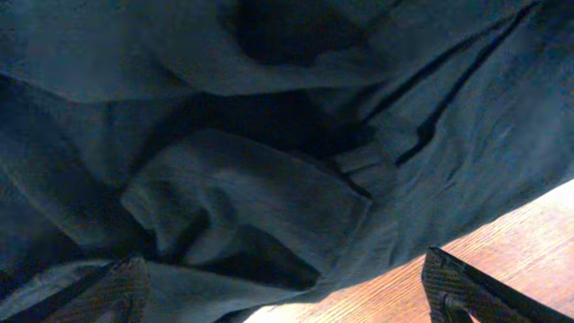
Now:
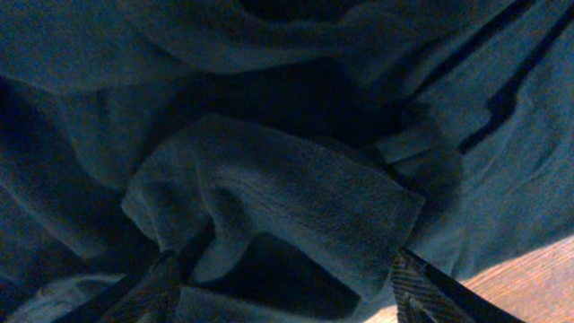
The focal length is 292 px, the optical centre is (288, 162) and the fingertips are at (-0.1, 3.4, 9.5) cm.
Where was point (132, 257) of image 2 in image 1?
[129, 244]
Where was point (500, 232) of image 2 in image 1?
[427, 228]
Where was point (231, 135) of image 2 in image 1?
[226, 143]
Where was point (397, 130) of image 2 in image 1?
[352, 147]
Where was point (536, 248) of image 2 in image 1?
[452, 240]
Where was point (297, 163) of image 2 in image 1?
[279, 171]
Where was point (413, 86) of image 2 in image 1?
[365, 113]
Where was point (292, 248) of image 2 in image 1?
[269, 236]
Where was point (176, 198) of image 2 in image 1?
[174, 194]
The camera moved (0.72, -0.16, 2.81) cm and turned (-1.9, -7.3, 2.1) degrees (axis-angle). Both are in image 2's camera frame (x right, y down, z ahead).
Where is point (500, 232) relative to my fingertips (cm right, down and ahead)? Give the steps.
Same point in image 1: (427, 228)
Lens distortion: small, but the point shifts too little to triangulate reliably
Depth by eye ≈ 12.2 cm
Right of the camera ≈ 9.0 cm
Down from the camera ≈ 3.0 cm
Offset = (right, down, depth) - fingertips = (9.0, 3.0, 12.2) - (-0.1, 3.4, 9.5) = (9.1, -0.4, 2.7) cm
Between the fingers? no
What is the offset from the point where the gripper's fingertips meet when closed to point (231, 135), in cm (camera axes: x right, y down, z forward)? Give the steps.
Same point in image 1: (226, 143)
Lens distortion: small
Without the rotation = (226, 143) rotated by (1.9, 7.3, -2.1) degrees = (263, 135)
Parallax in x = 263 - 231 = 32 px
Pixels from centre = 263 - 288 = -25 px
Depth = (focal length × move right - pixels from centre × move ahead) / parallax = (292 × 0.72 - (-25) × 2.81) / 32 = (210.24 - (-70.25)) / 32 = 280.49 / 32 = 8.8 cm
Right of the camera = (x - centre x) × depth / focal length = (231 - 288) × 8.8 / 292 = -1.7 cm
Down from the camera = (y - centre y) × depth / focal length = (135 - 162) × 8.8 / 292 = -0.8 cm
Offset = (right, down, depth) - fingertips = (-1.7, -0.8, 8.8) - (-0.1, 3.4, 9.5) = (-1.6, -4.2, -0.7) cm
Between the fingers? no
